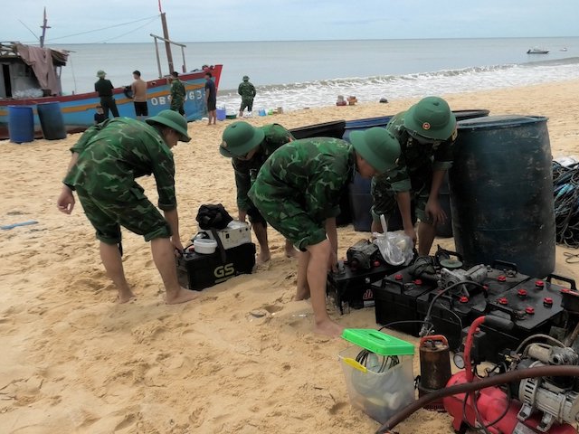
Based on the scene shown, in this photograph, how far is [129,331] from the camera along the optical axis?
3689 millimetres

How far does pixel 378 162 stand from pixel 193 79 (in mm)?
15060

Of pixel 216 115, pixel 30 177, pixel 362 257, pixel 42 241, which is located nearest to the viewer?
pixel 362 257

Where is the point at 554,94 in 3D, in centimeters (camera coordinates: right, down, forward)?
(868, -403, 1657)

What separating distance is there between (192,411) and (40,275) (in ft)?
9.29

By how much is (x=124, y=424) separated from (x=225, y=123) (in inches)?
538

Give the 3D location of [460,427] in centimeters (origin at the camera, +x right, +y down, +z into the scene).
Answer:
(76, 94, 227)

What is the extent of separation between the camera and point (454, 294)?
2.88m

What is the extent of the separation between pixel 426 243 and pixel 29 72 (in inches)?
598

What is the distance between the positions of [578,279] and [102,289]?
379 cm

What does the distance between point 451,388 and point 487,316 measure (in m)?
0.62

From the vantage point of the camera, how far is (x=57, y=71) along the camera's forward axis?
16.7 m

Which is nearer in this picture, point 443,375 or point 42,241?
point 443,375

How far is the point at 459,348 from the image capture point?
264cm

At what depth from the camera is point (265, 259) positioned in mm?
4816

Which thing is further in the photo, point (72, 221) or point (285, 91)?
point (285, 91)

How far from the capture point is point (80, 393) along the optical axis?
9.79 ft

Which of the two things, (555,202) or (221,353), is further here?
(555,202)

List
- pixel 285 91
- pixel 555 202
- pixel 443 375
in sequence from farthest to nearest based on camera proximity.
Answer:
1. pixel 285 91
2. pixel 555 202
3. pixel 443 375

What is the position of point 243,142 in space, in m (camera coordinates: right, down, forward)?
(-0.36, -0.59, 4.09)

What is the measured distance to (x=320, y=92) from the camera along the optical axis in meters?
26.0

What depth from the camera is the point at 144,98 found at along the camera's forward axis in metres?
15.1

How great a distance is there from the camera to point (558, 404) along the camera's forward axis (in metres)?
1.84
